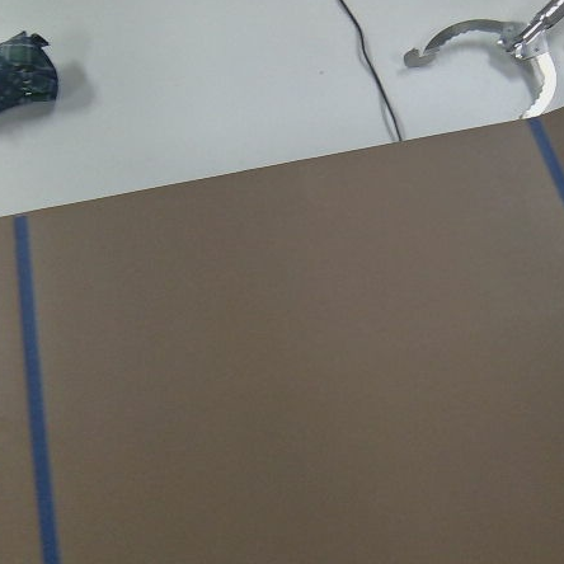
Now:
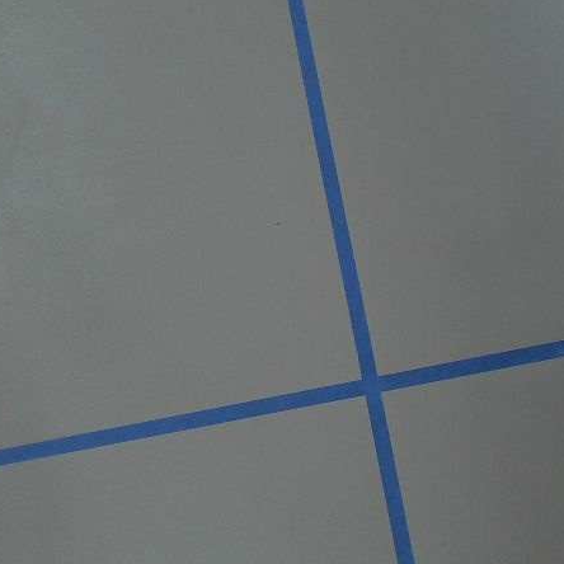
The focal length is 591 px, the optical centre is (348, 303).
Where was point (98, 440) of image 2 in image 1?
out of view
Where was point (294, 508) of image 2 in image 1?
out of view
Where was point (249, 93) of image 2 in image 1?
out of view
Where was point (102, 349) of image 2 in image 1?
out of view
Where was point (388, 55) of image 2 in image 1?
[122, 458]
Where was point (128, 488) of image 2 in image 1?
out of view
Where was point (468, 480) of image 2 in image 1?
out of view
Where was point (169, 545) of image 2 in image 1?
out of view
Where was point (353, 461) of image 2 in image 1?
out of view
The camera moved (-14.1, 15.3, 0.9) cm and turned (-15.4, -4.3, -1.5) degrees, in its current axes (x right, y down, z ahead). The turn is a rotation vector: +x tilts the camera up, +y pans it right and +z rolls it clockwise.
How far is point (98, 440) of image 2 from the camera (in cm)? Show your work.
Same point in image 1: out of view, so can't triangulate
Estimated depth ~ 37.3 cm
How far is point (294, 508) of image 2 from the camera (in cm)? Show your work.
Same point in image 1: out of view, so can't triangulate
Estimated depth ~ 36.4 cm
